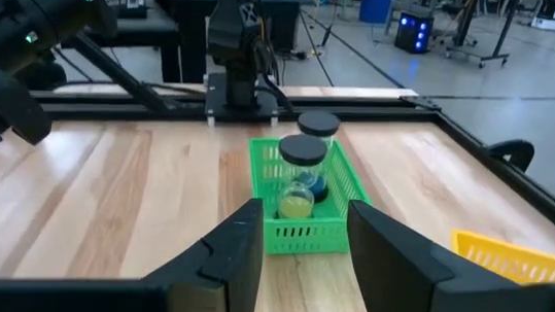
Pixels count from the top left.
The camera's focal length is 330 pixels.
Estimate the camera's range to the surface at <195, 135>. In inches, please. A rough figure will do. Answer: Around 21 inches.
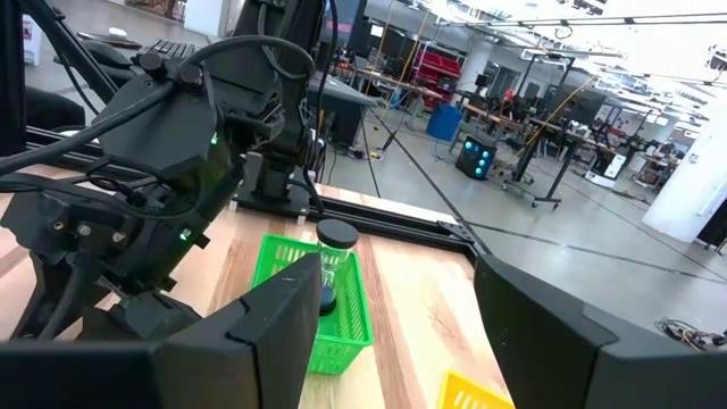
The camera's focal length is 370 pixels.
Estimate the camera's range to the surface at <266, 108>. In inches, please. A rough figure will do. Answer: Around 12 inches.
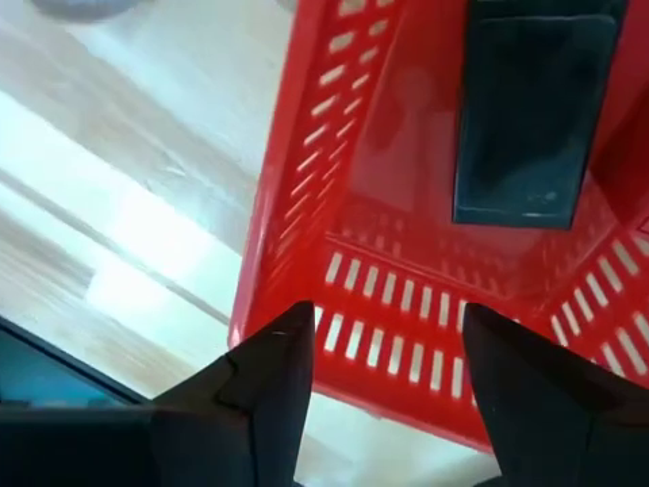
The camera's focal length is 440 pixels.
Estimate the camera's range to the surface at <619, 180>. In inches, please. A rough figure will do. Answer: Around 4 inches.
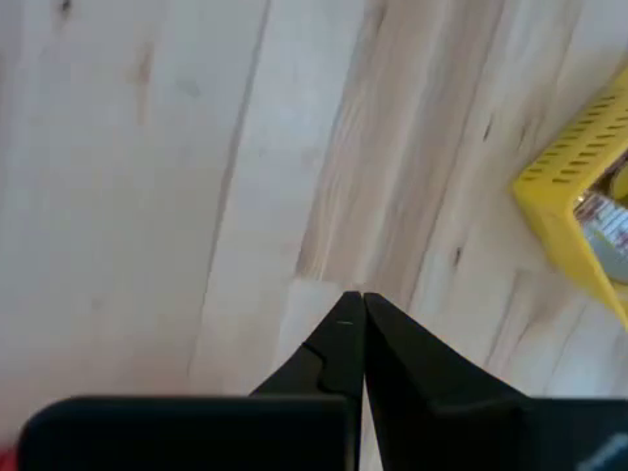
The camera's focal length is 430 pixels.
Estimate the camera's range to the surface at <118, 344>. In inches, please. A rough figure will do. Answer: Around 8 inches.
